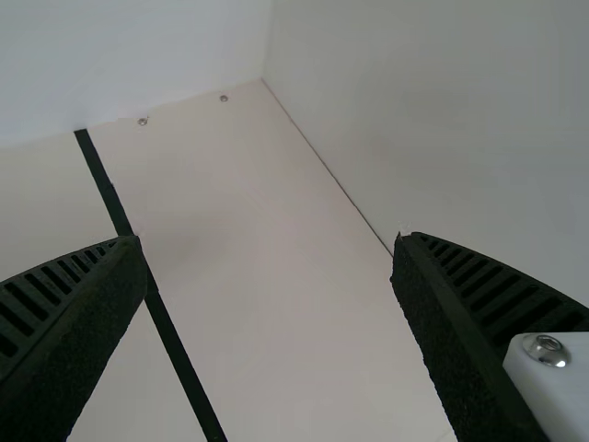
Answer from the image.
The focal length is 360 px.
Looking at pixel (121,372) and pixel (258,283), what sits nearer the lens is pixel (121,372).
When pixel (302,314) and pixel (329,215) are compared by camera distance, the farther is pixel (329,215).
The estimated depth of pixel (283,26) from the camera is fifty-four centimetres.
